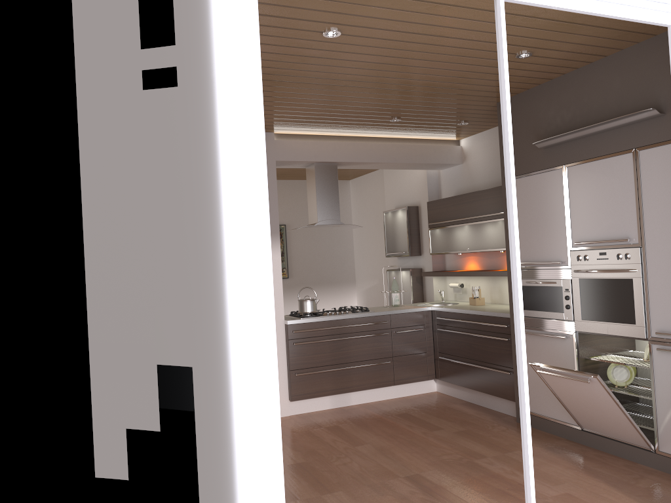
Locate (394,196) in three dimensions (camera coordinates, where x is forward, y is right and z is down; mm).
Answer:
(7518, 767, -708)

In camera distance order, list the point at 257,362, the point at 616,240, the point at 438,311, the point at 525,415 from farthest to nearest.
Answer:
the point at 438,311, the point at 616,240, the point at 525,415, the point at 257,362

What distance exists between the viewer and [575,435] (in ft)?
14.1

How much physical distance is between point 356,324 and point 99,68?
4270mm

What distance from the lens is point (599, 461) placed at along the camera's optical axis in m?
3.88

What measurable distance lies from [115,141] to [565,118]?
3484 mm

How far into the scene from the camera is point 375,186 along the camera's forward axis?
8334 mm

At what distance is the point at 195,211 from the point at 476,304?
454 cm

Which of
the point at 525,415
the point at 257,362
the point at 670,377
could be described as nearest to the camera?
the point at 257,362

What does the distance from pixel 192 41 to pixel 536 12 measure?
2.08 metres

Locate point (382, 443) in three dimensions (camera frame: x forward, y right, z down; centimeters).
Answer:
(452, 36, 149)

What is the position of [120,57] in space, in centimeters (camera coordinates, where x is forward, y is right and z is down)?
(175, -65, -58)

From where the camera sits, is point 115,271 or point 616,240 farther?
point 616,240

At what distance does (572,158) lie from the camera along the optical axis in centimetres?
420

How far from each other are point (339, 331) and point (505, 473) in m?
2.27

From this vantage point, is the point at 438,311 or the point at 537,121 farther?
the point at 438,311

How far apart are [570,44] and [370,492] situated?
3043 millimetres

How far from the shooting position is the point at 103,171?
5.63 ft

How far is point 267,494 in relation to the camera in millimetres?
1895

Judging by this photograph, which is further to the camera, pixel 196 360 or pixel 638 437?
pixel 638 437

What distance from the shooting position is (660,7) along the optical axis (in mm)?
2740

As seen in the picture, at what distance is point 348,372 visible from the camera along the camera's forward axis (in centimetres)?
567

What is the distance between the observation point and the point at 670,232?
11.6ft
